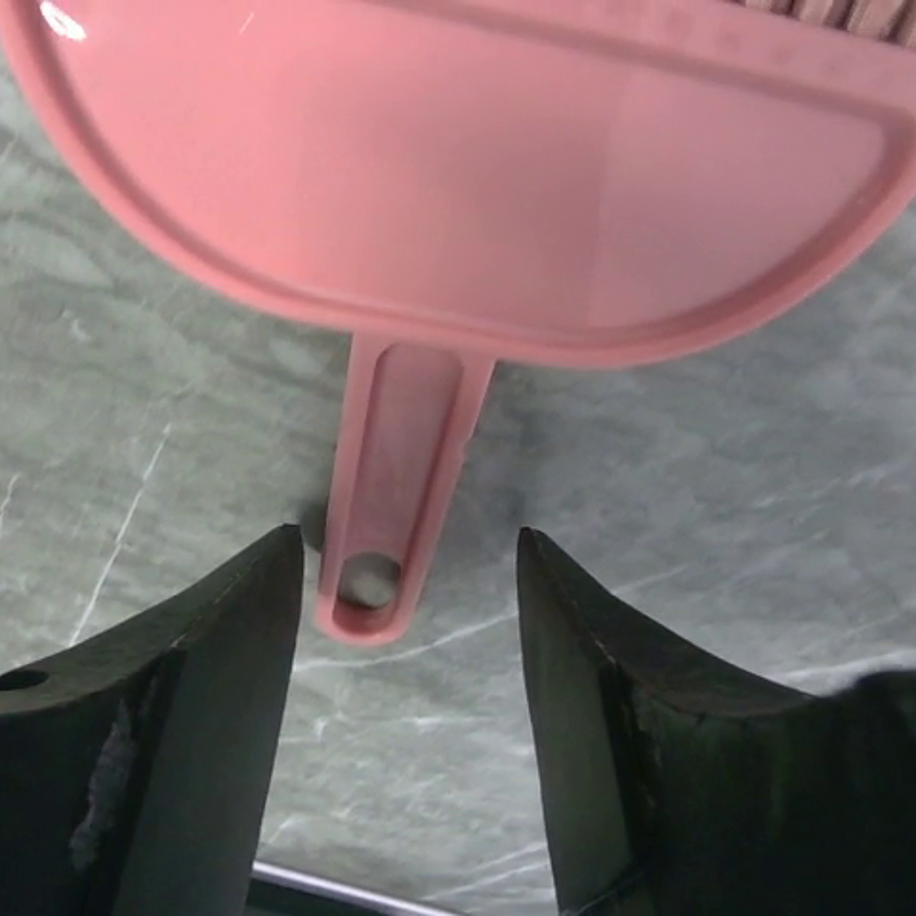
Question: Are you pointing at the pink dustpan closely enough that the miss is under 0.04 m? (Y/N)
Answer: N

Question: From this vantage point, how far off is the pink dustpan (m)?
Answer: 0.105 m

